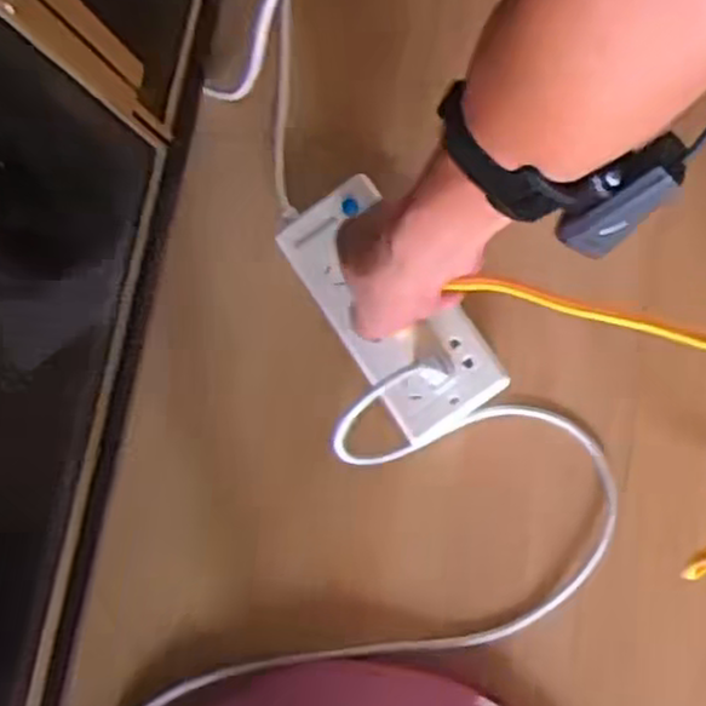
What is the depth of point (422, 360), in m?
0.60
